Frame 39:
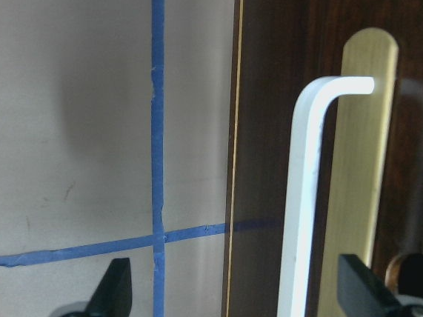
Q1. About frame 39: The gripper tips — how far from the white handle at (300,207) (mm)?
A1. 42mm

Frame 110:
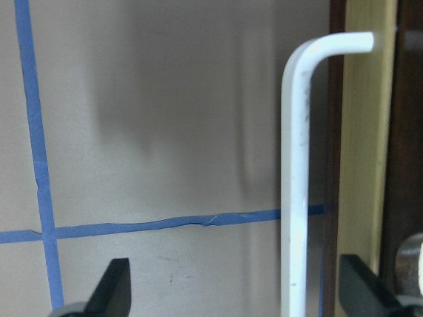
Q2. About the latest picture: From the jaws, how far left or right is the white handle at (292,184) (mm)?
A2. 22mm right

